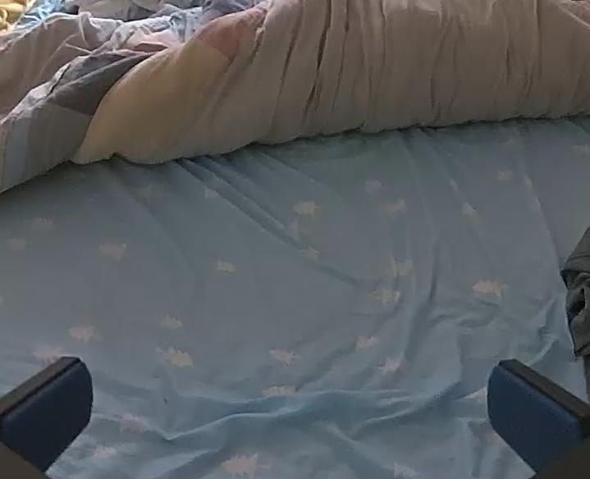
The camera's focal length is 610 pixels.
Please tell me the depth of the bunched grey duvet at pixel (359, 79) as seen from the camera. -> Maybe 858 mm.
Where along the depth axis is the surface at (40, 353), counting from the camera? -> Close to 666 mm.
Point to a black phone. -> I don't see the black phone anywhere in the frame.
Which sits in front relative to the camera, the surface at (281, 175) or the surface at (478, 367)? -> The nearer one is the surface at (478, 367).
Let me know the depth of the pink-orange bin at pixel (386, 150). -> No pink-orange bin in view, so I can't say.
